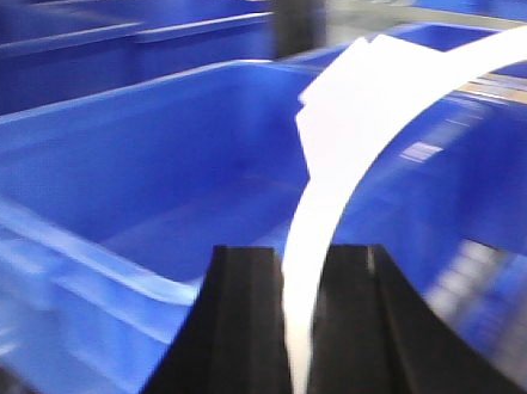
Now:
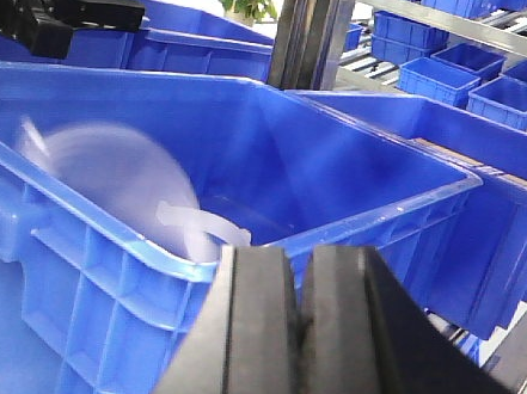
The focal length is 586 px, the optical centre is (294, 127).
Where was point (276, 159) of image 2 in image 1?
[291, 129]
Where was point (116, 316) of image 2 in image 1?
[141, 342]
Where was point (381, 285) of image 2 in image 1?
on the gripper
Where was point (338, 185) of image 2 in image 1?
hidden
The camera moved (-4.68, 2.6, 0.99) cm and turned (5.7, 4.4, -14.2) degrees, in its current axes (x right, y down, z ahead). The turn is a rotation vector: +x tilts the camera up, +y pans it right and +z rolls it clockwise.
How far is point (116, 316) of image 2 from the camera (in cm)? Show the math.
Same point in image 1: (141, 342)
Lens distortion: small
Without the rotation = (141, 342) rotated by (-5.7, -4.4, 14.2) degrees = (26, 364)
Shift in x = 26 - 116 = -90 px
Pixels from centre = 26 - 294 = -268 px
Depth = (focal length * move right - pixels from centre * move ahead) / shift = (586 * (-4.68) - (-268) * 0.99) / (-90) = (-2742.48 - (-265.32)) / (-90) = -2477.16 / (-90) = 27.5 cm
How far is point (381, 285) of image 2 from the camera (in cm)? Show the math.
Same point in image 1: it moves with the camera, so can't triangulate
Depth: about 10.0 cm
